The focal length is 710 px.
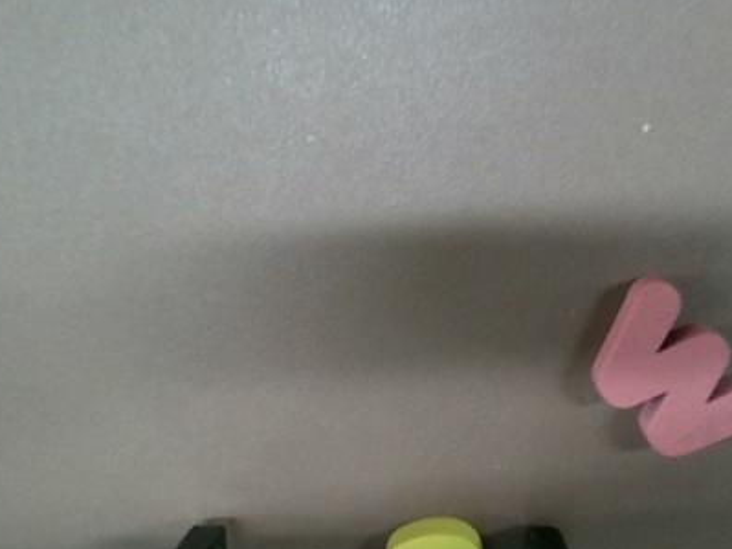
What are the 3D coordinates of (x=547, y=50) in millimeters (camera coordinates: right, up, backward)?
(34, 42, -133)

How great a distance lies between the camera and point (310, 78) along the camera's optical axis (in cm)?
13.9

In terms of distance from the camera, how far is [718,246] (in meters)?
0.134

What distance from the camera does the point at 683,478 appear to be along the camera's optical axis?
0.466ft

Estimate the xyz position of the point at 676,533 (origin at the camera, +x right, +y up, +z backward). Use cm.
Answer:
(6.5, -5.5, -14.4)

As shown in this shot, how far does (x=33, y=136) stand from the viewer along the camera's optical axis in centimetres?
14.8

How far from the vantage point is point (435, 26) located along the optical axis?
0.135m

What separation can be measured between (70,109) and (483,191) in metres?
0.084

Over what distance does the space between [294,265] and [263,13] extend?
0.160 feet

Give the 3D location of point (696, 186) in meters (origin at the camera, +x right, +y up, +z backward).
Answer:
(0.064, 0.017, -0.133)

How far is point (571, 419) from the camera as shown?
143 millimetres

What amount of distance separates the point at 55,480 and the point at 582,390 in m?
0.115

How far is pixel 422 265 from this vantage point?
142 mm

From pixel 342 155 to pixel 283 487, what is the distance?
0.234 ft

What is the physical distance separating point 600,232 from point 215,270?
3.05 inches

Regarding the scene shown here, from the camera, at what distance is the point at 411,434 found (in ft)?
0.485

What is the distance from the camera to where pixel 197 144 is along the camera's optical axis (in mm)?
144

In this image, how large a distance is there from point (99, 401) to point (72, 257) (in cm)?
3.1
